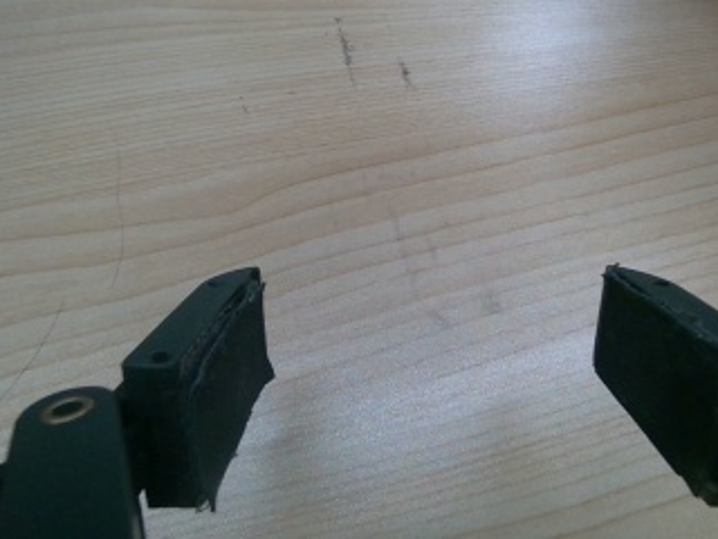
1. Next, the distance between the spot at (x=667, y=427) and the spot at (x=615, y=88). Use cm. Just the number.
15.2
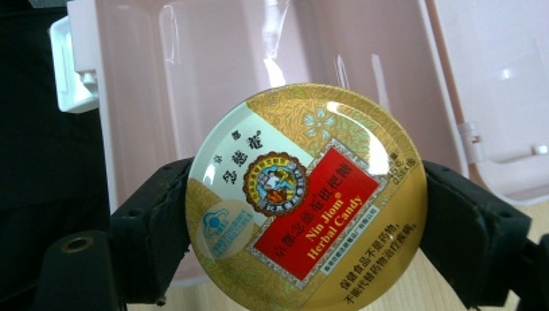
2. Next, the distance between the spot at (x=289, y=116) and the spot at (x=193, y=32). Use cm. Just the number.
21.9
